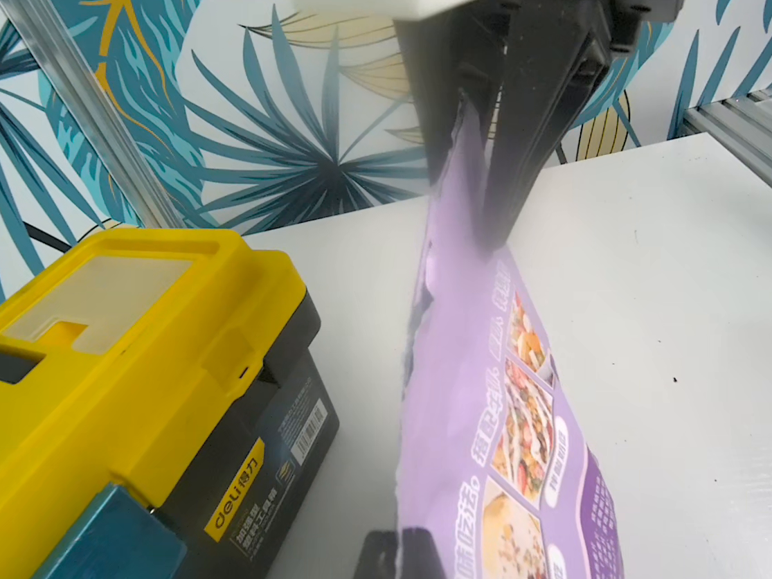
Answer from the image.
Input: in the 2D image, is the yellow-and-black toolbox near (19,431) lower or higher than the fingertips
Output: higher
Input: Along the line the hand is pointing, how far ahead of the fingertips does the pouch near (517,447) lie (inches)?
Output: 1.9
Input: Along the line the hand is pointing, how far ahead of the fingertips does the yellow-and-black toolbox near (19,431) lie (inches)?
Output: 3.4
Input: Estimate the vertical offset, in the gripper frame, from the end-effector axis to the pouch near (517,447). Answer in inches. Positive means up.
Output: -0.9
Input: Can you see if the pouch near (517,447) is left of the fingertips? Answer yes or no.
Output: no
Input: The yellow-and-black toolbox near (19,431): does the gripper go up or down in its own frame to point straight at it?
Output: down
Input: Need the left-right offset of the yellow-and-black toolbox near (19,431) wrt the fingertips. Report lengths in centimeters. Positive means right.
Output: -15.8
